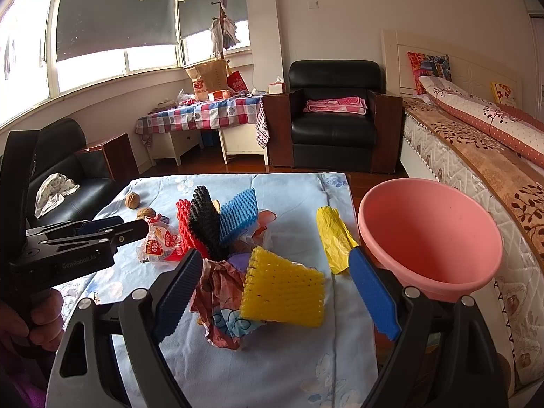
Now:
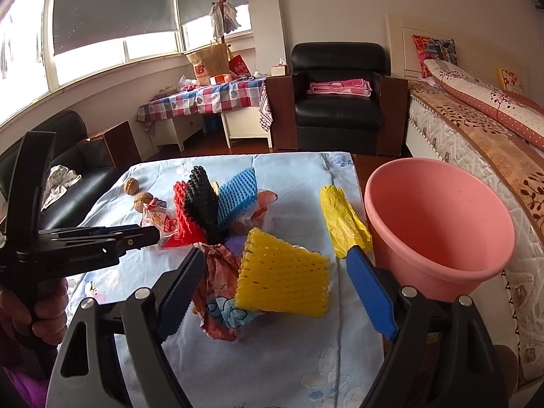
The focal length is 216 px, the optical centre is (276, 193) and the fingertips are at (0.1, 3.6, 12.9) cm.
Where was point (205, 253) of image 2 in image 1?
[211, 268]
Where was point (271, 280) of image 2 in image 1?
[273, 293]
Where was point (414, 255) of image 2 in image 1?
[405, 271]
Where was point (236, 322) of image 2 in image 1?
[241, 332]
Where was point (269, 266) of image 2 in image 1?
[270, 281]
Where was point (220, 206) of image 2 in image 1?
[222, 224]
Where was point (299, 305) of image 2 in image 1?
[298, 316]
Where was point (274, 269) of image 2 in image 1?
[275, 283]
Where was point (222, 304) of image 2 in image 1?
[228, 316]
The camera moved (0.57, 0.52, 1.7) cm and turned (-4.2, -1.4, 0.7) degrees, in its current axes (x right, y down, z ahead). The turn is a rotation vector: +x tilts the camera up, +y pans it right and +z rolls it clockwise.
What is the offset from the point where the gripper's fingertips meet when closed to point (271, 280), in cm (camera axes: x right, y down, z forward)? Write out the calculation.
Match in image 1: (273, 293)
Lens distortion: small
Without the rotation = (273, 293) rotated by (4.2, 1.4, -0.7) degrees = (279, 274)
Disparity in x = 279 - 271 = 8 px, too small to triangulate
Depth: about 14.2 cm
Right of the camera: about -0.4 cm
Down from the camera: about 6.1 cm
Offset = (right, down, depth) - fingertips = (-0.4, 6.1, 14.2) - (0.1, 3.6, 12.9) = (-0.5, 2.5, 1.3) cm
Between the fingers? no
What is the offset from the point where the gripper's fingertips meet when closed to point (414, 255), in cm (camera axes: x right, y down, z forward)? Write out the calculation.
Match in image 1: (405, 271)
Lens distortion: too large to triangulate
Depth: about 15.5 cm
Right of the camera: about 12.1 cm
Down from the camera: about 5.5 cm
Offset = (right, down, depth) - fingertips = (12.1, 5.5, 15.5) - (0.1, 3.6, 12.9) = (12.0, 1.9, 2.6) cm
Between the fingers? no
